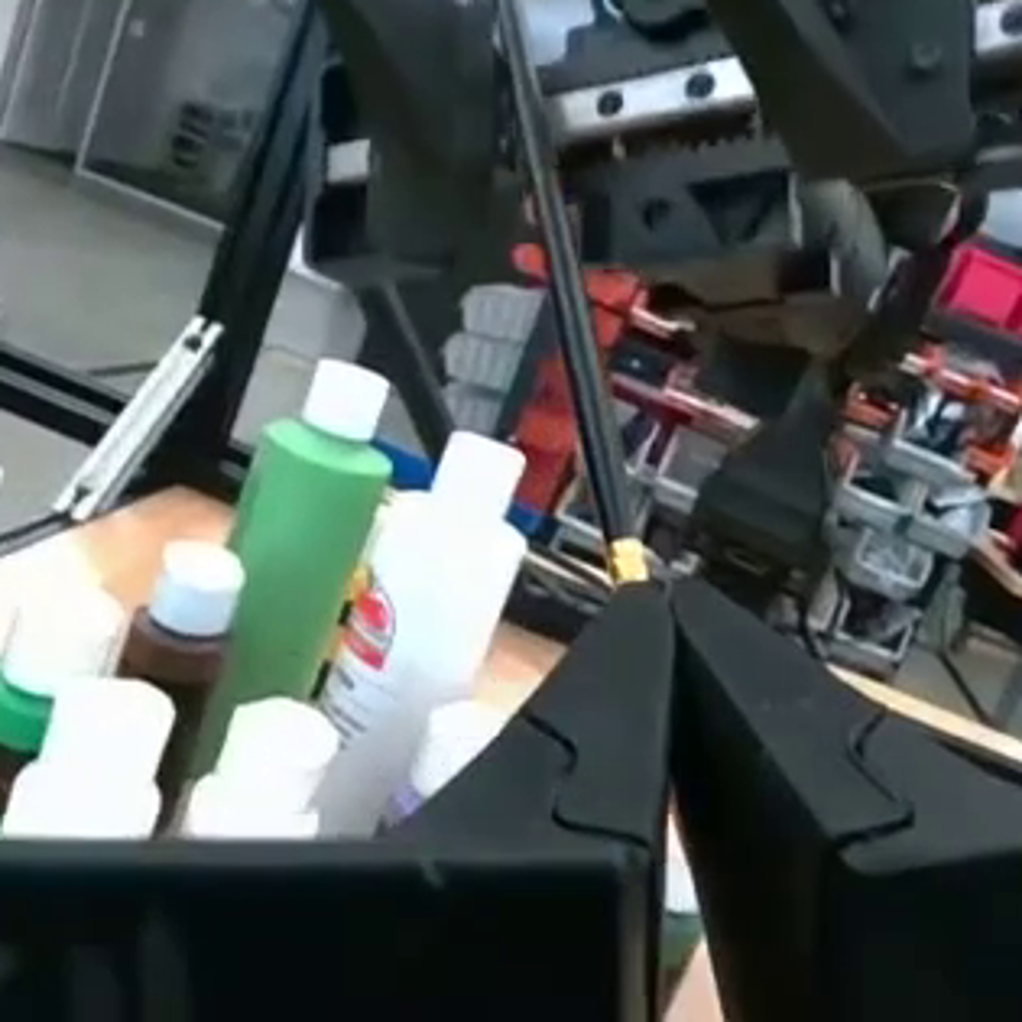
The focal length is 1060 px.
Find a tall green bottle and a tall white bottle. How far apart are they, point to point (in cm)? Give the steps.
Tall green bottle: pixel (316, 468), depth: about 37.5 cm
Tall white bottle: pixel (446, 549), depth: about 34.8 cm
Difference across the image: about 5.5 cm
Depth difference = 37.5 - 34.8 = 2.7 cm
Straight-line distance = sqrt(difference across the image^2 + depth difference^2) = sqrt(5.5^2 + 2.7^2) = 6.1 cm
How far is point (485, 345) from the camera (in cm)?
275.3
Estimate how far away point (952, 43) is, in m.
0.180
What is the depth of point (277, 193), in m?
0.643
